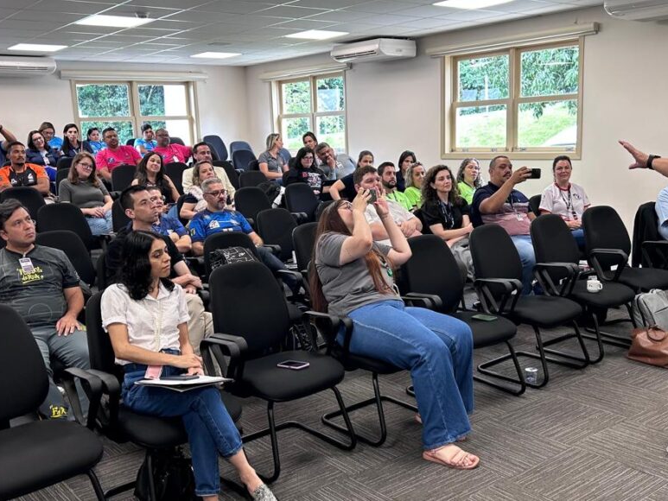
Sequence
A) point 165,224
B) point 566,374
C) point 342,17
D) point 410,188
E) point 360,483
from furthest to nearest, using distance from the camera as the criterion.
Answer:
1. point 342,17
2. point 410,188
3. point 165,224
4. point 566,374
5. point 360,483

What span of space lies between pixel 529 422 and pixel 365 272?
1.08 metres

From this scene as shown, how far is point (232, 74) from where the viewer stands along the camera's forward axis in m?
12.9

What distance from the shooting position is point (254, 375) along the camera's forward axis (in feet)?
9.09

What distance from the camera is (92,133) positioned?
973cm

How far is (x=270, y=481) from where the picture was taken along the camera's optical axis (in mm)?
2758

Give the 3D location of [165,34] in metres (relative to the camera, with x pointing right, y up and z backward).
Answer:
(-2.08, 2.68, -8.52)

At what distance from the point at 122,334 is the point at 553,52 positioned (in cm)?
689

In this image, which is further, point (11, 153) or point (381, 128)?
point (381, 128)

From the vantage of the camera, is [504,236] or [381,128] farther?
[381,128]

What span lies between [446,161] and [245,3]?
146 inches

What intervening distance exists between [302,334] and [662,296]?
2315 mm

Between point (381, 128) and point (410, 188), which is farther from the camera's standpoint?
point (381, 128)

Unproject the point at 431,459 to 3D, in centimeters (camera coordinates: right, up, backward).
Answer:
(41, -88, -287)

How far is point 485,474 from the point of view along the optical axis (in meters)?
2.76

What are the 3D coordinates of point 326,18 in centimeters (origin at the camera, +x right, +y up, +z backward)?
(-9, 259, -763)

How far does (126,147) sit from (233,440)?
23.1 feet

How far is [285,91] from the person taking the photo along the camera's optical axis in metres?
12.5

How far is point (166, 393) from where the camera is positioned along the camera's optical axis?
2397 millimetres

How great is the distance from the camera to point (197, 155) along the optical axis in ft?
24.8

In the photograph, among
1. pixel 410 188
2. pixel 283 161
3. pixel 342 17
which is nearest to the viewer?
pixel 410 188

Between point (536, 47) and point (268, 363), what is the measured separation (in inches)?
254

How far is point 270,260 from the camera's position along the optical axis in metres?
4.41
